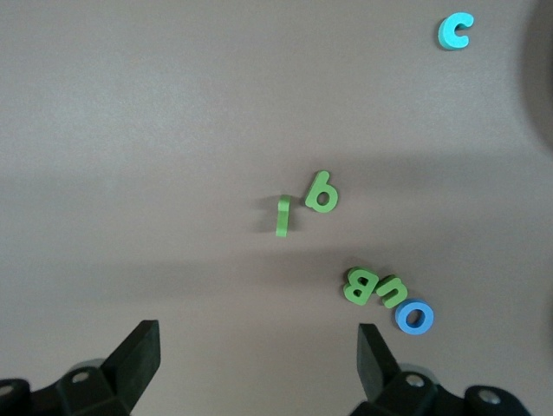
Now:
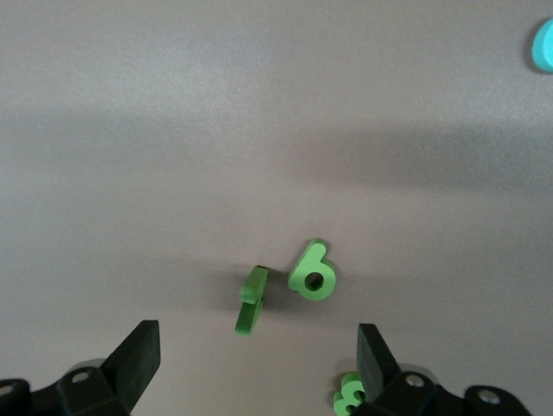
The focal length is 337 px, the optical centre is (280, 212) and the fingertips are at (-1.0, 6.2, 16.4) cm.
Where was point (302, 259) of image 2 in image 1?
[314, 183]
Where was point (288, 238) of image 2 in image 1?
[301, 172]
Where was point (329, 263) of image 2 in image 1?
[332, 185]
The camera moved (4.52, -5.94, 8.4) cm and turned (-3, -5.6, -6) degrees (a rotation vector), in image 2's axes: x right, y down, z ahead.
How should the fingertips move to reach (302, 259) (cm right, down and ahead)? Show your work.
Match in image 1: (314, 183)
Lens distortion: small
Corrected for the turn = (314, 183) rotated by (3, 5.6, 6) degrees = (352, 170)
Shift in y = 170 − 259 = -89 px
Pixels from centre = 170 − 212 = -42 px
Depth = (focal length × move down − pixels from centre × move ahead) ÷ shift = (337 × (-5.94) − (-42) × 8.4) ÷ (-89) = (-2001.78 − (-352.8)) ÷ (-89) = -1648.98 ÷ (-89) = 18.5 cm
Right of the camera = (x − centre x) × depth ÷ focal length = (302 − 280) × 18.5 ÷ 337 = 1.2 cm
Down from the camera = (y − centre y) × depth ÷ focal length = (259 − 212) × 18.5 ÷ 337 = 2.6 cm
Offset = (right, down, depth) − fingertips = (1.2, 2.6, 18.5) − (-1.0, 6.2, 16.4) = (2.2, -3.6, 2.1) cm
Is that point where the fingertips would close? no
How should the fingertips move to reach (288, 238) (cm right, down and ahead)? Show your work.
Match in image 1: (301, 172)
Lens distortion: small
Corrected for the turn = (301, 172) rotated by (3, 5.6, 6) degrees = (340, 158)
Shift in y = 158 − 238 = -80 px
Pixels from centre = 158 − 212 = -54 px
Depth = (focal length × move down − pixels from centre × move ahead) ÷ shift = (337 × (-5.94) − (-54) × 8.4) ÷ (-80) = (-2001.78 − (-453.6)) ÷ (-80) = -1548.18 ÷ (-80) = 19.4 cm
Right of the camera = (x − centre x) × depth ÷ focal length = (288 − 280) × 19.4 ÷ 337 = 0.5 cm
Down from the camera = (y − centre y) × depth ÷ focal length = (238 − 212) × 19.4 ÷ 337 = 1.5 cm
Offset = (right, down, depth) − fingertips = (0.5, 1.5, 19.4) − (-1.0, 6.2, 16.4) = (1.5, -4.7, 3.0) cm
Is that point where the fingertips would close? no
